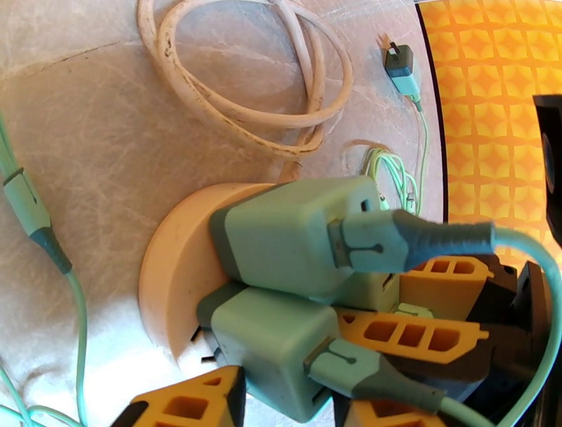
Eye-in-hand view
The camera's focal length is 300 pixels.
Operator: Determine the left-right offset of the round cream socket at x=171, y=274 from the fingertips. Tell me briefly.
Robot: I'd say 0.041 metres to the left.
Operator: For pointing straight at the round cream socket, is the needed shift up or down in the camera frame? Tell me briefly.
Robot: Shift up.
Operator: What is the forward (approach-axis) distance from the jaw tips to the round cream socket? Tell me briefly.
Robot: Looks like 0.020 metres.
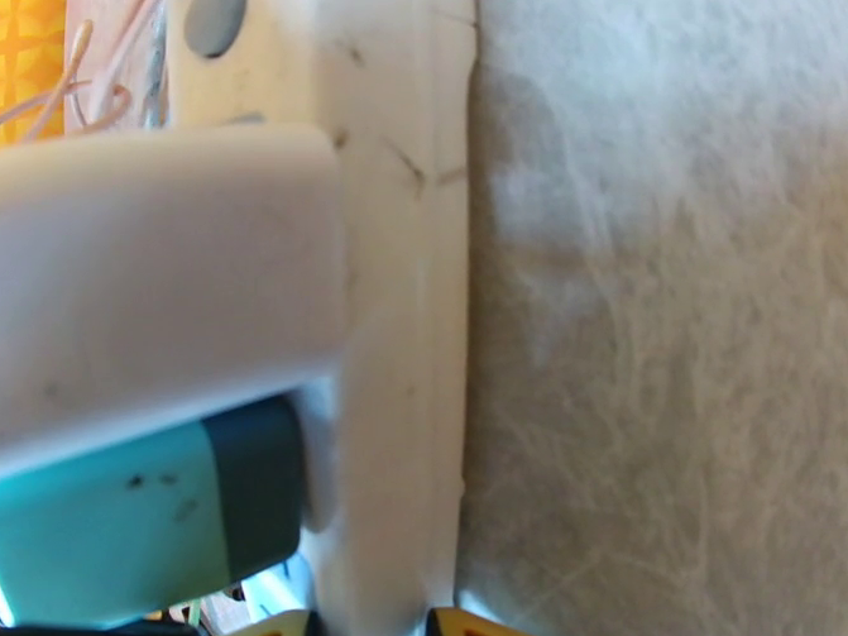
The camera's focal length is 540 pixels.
Operator: Determine the left-right offset of the white plug at x=90, y=311 from the fingertips. Tell me briefly.
Robot: I'd say 0.028 metres to the left.
Operator: For pointing straight at the teal plug at x=128, y=526, is the needed shift up or down in the camera frame? Tell me briefly.
Robot: Shift up.
